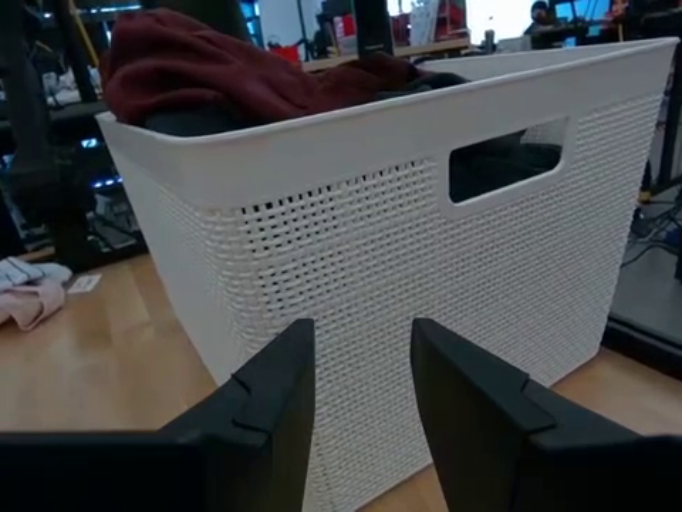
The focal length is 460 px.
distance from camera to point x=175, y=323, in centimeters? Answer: 49 centimeters
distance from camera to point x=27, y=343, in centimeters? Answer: 49 centimeters
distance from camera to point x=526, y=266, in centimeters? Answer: 26 centimeters
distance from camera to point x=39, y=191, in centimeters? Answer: 60 centimeters
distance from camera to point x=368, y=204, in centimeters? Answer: 19 centimeters
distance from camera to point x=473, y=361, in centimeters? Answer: 8 centimeters
